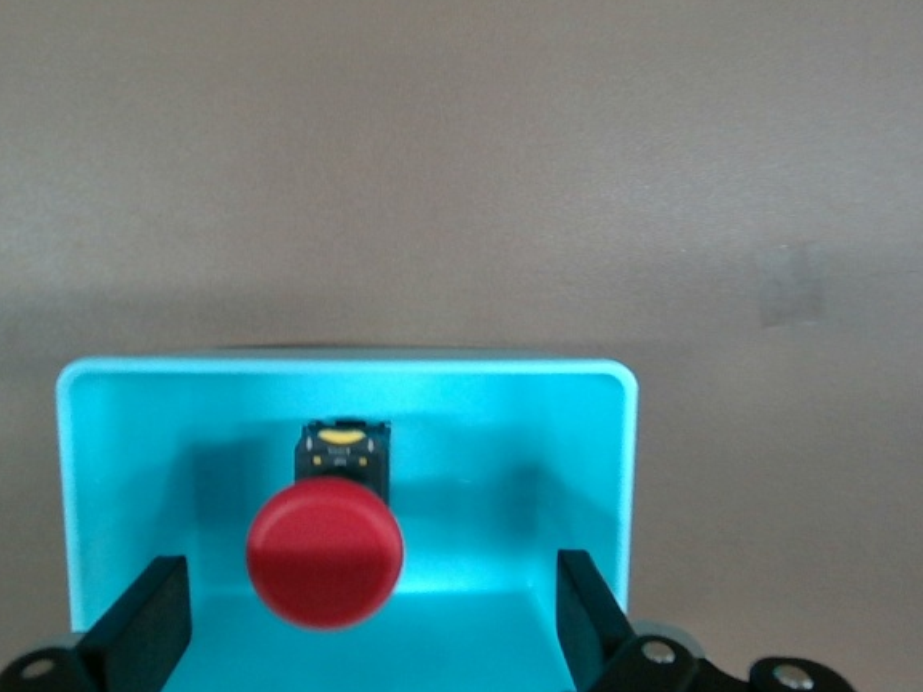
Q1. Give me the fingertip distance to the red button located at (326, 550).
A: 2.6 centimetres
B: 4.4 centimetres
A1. A

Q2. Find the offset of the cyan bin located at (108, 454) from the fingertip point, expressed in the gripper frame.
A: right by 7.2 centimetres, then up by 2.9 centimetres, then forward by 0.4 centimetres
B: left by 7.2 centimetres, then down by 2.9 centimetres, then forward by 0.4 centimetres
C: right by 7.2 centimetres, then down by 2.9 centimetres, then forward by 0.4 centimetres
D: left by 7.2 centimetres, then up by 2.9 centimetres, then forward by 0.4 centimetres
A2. D

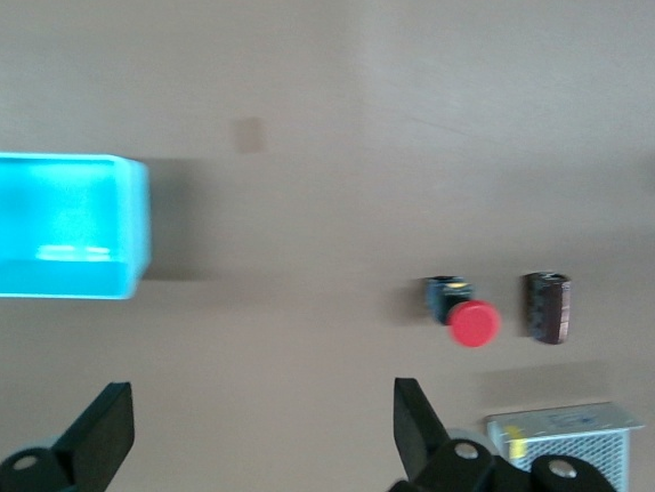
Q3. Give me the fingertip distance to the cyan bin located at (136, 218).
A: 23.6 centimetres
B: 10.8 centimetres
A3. A

